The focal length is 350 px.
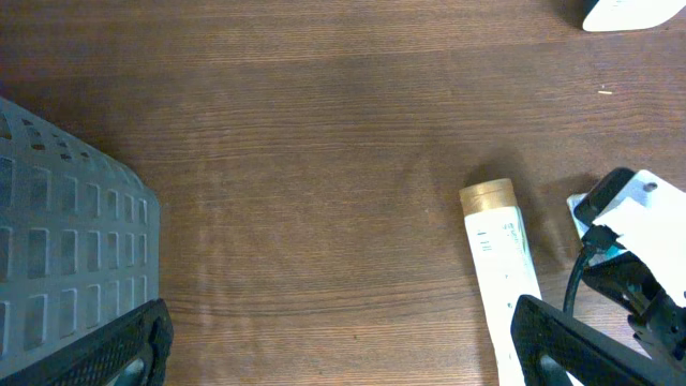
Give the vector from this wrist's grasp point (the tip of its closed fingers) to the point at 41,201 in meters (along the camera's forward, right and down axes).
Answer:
(0.092, -0.164, -0.030)

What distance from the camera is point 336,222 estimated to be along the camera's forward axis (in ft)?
1.17

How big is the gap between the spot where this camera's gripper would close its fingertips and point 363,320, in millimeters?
260

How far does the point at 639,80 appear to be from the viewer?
36.7 centimetres

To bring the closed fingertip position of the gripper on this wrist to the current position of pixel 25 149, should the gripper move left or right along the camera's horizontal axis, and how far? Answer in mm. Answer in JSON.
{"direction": "left", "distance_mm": 165}

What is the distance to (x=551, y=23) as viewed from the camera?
1.251 ft

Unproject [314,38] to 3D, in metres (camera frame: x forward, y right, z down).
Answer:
(0.389, -0.034, -0.175)

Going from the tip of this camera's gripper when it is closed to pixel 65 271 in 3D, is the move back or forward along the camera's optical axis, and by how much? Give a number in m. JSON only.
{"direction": "forward", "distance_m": 0.108}

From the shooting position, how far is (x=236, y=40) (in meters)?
0.39

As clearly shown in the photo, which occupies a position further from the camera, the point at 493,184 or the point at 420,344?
the point at 420,344

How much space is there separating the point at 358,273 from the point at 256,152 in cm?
16.5

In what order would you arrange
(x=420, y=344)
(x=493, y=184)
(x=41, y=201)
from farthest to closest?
(x=420, y=344), (x=493, y=184), (x=41, y=201)

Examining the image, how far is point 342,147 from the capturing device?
1.205 ft

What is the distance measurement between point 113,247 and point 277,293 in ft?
0.49

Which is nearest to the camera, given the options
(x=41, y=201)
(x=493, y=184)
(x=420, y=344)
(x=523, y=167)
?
(x=41, y=201)

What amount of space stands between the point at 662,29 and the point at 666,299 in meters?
0.33

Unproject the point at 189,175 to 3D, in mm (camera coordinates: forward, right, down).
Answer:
(368, -165, -20)

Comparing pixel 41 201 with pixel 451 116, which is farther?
pixel 451 116

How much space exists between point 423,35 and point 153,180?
333mm

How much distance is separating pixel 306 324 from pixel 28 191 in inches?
9.53

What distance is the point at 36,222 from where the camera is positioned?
0.18 meters

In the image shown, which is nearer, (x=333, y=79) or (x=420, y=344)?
(x=420, y=344)

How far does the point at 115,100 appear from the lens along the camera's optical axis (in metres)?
0.39

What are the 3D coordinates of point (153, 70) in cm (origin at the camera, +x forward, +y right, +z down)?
(39.0, -21.6, -14.0)

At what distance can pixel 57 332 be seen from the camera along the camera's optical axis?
19.5 cm

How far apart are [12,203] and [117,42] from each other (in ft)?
1.01

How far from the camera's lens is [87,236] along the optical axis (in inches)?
8.93
